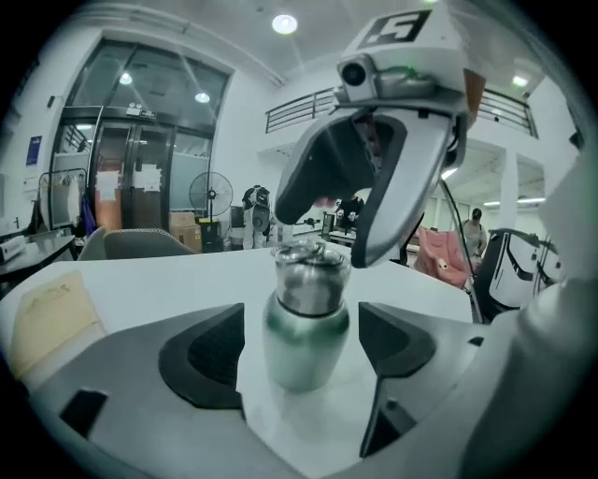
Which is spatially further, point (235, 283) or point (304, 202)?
point (235, 283)

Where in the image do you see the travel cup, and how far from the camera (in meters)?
(304, 327), 0.079 meters

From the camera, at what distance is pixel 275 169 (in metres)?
3.70

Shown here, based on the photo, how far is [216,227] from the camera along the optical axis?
2575mm

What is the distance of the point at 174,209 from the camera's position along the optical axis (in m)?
2.36

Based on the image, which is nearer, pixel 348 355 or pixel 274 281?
pixel 348 355

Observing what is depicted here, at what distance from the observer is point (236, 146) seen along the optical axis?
2.78m

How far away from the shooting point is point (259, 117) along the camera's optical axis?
2945mm

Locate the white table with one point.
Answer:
(168, 280)

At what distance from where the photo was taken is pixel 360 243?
61 millimetres

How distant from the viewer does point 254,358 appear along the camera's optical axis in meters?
0.14

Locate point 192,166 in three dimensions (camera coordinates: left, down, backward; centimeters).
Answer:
(242.8, -158.5, -244.4)

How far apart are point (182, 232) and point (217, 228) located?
67.1 centimetres

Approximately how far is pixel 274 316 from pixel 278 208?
0.08 meters

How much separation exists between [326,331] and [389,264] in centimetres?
48.7

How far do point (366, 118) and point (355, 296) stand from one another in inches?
11.57

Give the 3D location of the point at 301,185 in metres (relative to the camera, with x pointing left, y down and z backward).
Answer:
(0.001, -0.043, -0.112)

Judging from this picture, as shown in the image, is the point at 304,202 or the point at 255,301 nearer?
the point at 304,202

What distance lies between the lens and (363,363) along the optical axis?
0.13 meters
